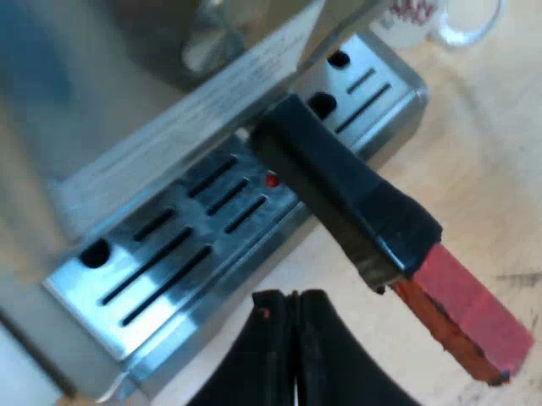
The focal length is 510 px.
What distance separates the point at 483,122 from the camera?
475 millimetres

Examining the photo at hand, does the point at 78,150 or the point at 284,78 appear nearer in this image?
the point at 78,150

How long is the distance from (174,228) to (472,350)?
0.183m

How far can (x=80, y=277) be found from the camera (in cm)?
27.5

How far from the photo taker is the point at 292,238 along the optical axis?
0.328 m

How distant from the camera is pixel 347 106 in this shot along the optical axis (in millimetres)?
367

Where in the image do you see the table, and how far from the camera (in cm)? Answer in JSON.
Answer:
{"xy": [483, 161], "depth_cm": 45.6}

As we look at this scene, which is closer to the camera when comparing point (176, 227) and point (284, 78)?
point (284, 78)

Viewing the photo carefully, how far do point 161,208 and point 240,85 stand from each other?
0.671ft

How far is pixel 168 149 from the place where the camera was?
0.337 feet

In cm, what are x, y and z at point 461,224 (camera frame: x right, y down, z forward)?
(15.0, 0.7, 42.3)

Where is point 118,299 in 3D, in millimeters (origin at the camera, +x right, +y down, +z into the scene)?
(-85, 44, 276)

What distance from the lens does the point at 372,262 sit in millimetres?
177

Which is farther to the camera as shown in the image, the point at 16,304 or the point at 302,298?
the point at 16,304

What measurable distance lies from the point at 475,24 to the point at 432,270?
427 millimetres

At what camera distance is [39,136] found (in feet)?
0.229

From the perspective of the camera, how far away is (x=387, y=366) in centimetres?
36.0

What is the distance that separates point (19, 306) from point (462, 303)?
0.711 ft
